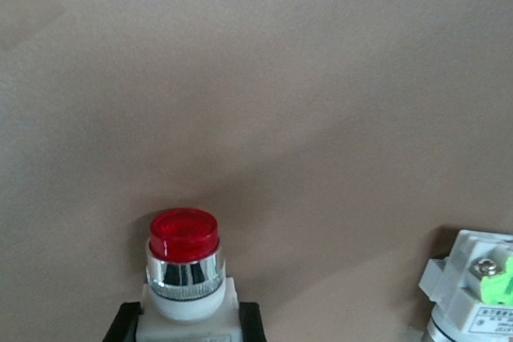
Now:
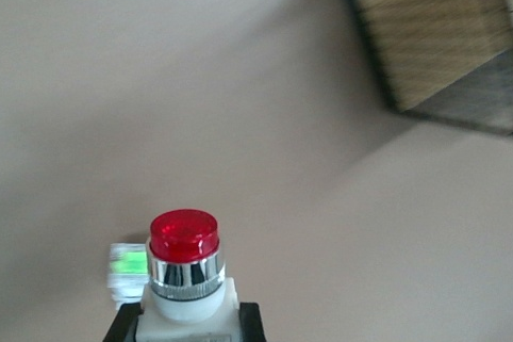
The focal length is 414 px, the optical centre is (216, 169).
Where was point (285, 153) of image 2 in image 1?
out of view
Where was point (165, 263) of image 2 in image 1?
moved
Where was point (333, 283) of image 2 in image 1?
out of view
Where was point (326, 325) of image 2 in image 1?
out of view
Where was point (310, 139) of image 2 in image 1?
out of view
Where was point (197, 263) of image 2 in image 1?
moved
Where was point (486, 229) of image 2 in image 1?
out of view
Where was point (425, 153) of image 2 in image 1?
out of view
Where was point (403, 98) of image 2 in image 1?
out of view
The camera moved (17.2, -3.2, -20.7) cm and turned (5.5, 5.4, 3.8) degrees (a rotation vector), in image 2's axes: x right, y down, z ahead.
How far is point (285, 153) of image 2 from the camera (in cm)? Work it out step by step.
Match in image 1: out of view, so can't triangulate
Depth ≈ 39.4 cm
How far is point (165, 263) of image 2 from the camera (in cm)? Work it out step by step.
Match in image 1: it moved, so can't triangulate
Depth ≈ 13.2 cm
